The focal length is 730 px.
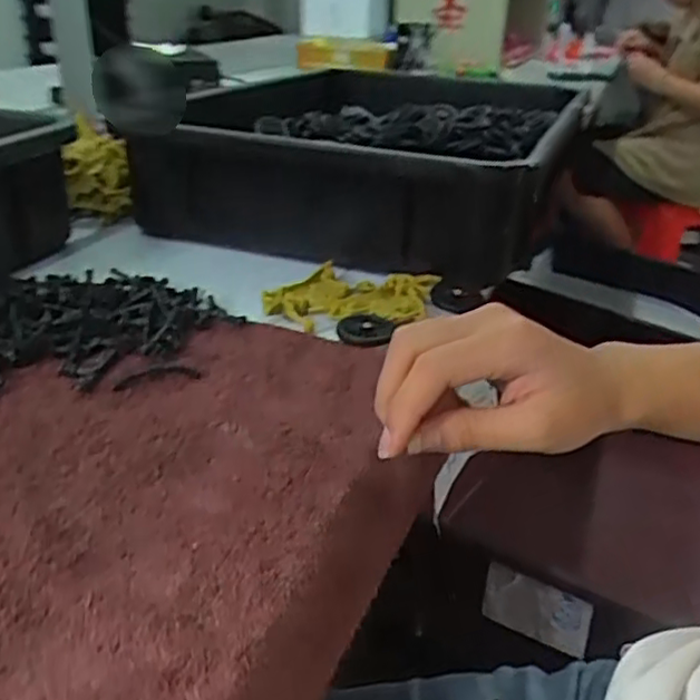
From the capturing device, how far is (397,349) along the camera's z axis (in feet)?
1.068

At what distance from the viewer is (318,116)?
0.812 metres

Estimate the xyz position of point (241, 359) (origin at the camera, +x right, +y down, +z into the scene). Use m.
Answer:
(-0.064, 0.006, 0.428)

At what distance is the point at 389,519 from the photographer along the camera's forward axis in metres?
0.345

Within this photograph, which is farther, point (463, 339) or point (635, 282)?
point (635, 282)

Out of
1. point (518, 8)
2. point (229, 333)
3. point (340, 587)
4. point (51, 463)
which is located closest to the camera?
point (340, 587)

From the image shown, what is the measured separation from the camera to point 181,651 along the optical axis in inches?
9.98

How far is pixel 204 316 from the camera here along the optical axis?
0.471 meters

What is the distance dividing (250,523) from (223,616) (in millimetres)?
50

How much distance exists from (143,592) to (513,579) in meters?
0.517

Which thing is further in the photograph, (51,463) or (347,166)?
(347,166)

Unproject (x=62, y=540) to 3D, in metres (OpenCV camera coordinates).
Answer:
(-0.117, 0.078, 0.300)

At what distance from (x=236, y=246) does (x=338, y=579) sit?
36.6 cm

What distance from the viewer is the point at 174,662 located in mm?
250

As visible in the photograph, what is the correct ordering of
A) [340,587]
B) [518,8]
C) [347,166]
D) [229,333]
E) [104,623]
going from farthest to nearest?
[518,8] → [347,166] → [229,333] → [340,587] → [104,623]

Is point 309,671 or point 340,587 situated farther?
point 340,587

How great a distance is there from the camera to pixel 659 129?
1740 millimetres

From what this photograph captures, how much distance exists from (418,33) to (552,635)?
3.844 feet

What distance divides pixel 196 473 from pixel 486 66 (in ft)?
4.995

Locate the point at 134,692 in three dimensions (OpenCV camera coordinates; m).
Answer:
(-0.071, 0.112, 0.240)

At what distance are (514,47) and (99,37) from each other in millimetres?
1033

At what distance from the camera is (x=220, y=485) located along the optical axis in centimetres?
33.3

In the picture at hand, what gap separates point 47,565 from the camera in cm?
28.4
